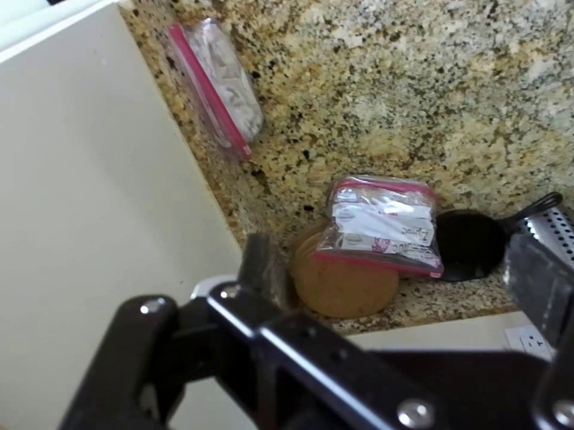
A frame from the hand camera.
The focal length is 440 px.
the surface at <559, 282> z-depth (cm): 12.4
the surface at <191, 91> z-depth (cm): 58.5
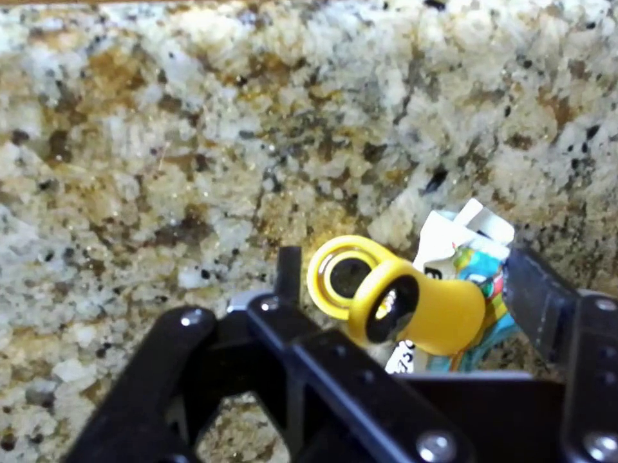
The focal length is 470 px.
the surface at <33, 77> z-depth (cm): 14.2
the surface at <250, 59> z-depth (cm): 15.5
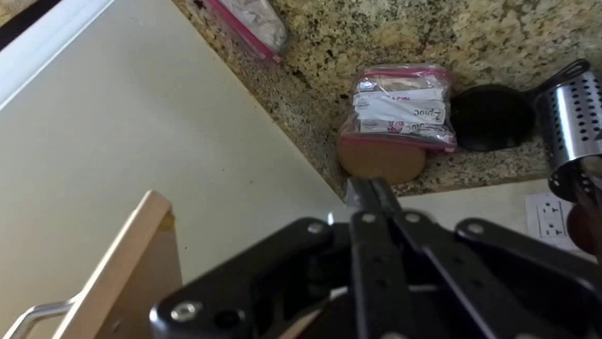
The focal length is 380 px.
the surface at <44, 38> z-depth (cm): 49.4
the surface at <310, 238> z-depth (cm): 11.4
